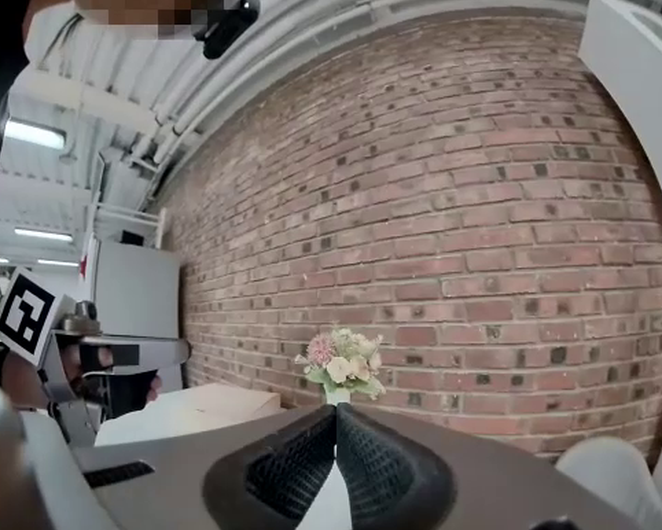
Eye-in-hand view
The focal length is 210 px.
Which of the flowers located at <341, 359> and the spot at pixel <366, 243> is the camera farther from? the spot at pixel <366, 243>
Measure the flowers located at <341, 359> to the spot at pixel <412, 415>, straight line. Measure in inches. Just about 13.5 inches.
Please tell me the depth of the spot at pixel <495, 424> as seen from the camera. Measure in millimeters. Close to 338 millimeters.
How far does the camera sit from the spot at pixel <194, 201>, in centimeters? I'd estimate 143.3 centimeters.
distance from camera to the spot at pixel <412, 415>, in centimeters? Maybe 45.1 centimeters.
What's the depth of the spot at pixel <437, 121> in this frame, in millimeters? Roughly 587 millimeters from the viewpoint.
